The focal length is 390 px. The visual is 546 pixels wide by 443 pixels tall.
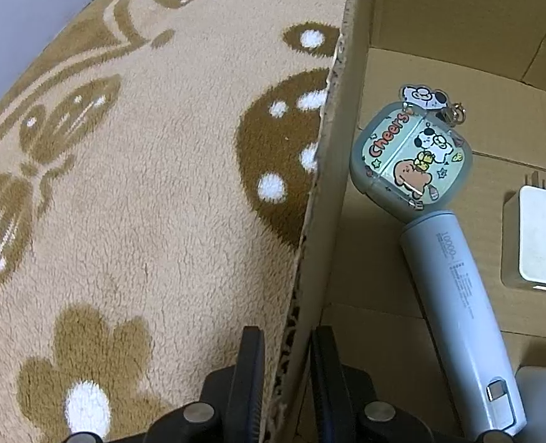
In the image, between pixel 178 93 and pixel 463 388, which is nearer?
pixel 463 388

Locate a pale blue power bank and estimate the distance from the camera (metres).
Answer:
[460, 312], 0.142 metres

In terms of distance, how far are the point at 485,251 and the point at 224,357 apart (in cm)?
14.2

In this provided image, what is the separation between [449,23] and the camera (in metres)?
0.19

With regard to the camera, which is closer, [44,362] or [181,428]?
[181,428]

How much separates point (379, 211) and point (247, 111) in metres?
0.10

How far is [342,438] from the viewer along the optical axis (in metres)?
0.07

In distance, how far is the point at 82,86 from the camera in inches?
11.35

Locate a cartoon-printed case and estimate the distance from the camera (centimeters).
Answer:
(408, 161), 17.2 centimeters

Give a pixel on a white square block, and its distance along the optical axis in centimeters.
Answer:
(544, 247), 15.3 centimeters

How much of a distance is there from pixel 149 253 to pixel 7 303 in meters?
0.12

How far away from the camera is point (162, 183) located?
0.734 ft

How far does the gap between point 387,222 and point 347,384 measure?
0.11m

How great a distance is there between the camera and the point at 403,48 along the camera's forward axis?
8.80 inches

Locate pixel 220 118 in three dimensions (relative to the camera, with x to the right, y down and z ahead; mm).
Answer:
(-33, -65, 235)

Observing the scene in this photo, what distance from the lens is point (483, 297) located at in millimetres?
144

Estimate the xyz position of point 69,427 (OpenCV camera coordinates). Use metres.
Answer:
(-0.117, 0.115, 0.174)

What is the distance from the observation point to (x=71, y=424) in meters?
0.17

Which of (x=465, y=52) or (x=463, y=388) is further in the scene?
(x=465, y=52)

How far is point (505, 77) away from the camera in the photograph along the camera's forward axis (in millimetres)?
213
